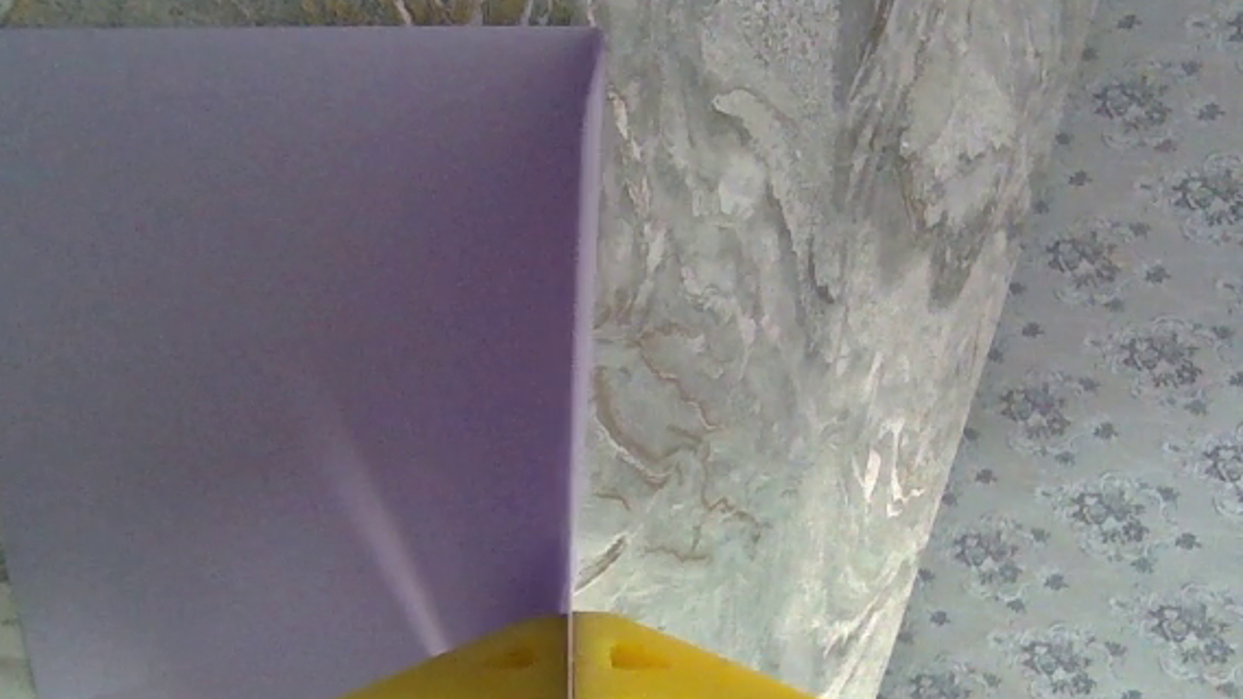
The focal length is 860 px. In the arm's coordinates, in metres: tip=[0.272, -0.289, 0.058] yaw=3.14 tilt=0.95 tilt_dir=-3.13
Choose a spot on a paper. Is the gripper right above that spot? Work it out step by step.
Paper: at (258, 385)
Going straight down, the gripper lands at: (338, 538)
Gap right in the picture: about -0.007 m
Gap up in the picture: about 0.026 m
Picture right, in the arm's axes = (cos(yaw), sin(yaw)) = (cos(3.14), sin(3.14)) = (-1.000, 0.002)
Picture up, in the arm's axes = (-sin(yaw), cos(yaw)) = (-0.002, -1.000)
Move = gap right * picture right + gap up * picture up = -0.007 * (-1.000, 0.002) + 0.026 * (-0.002, -1.000) = (0.007, -0.026) m
Goal = tip + move = (0.272, -0.289) + (0.007, -0.026) = (0.279, -0.315) m
Distance to move = sqrt(0.007^2 + (-0.026)^2) = 0.027 m
Lined up (within 0.02 m)? 0.027 >= 0.02, so no
